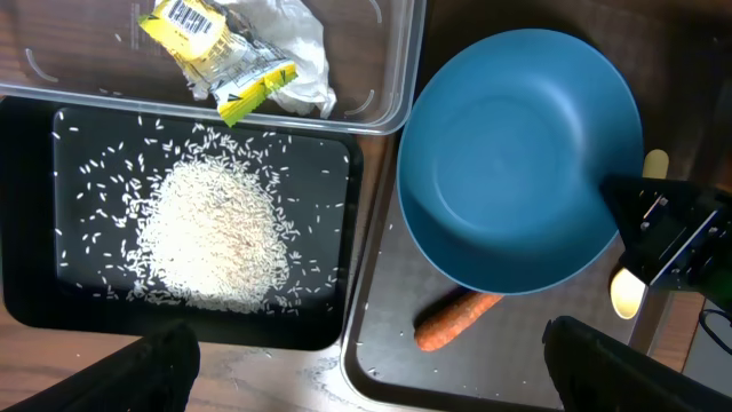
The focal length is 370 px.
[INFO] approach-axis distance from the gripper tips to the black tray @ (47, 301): 7 in
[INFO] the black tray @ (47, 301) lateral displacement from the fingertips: left 11 in
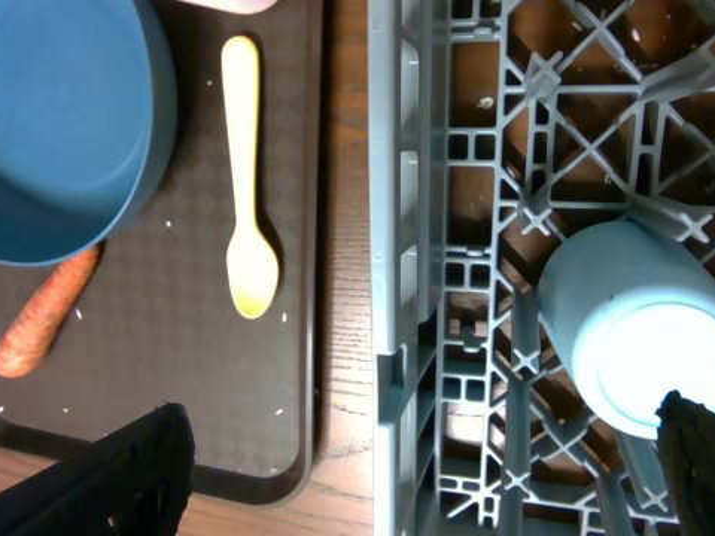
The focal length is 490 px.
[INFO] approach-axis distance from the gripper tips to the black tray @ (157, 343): 8 in
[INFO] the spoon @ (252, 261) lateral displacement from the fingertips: left 4 in
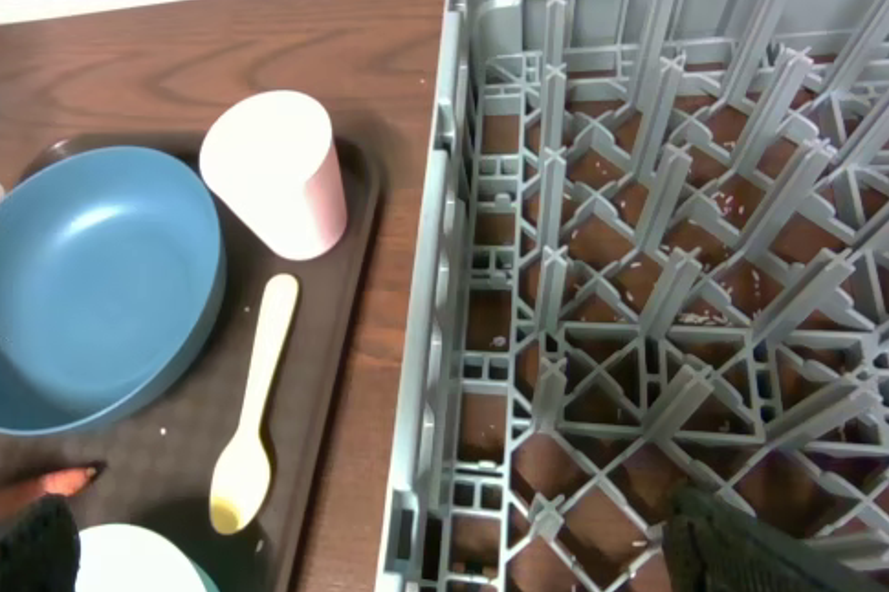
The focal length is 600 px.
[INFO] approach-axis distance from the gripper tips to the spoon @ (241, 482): 8 in
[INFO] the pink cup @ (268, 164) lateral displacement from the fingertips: left 2 in
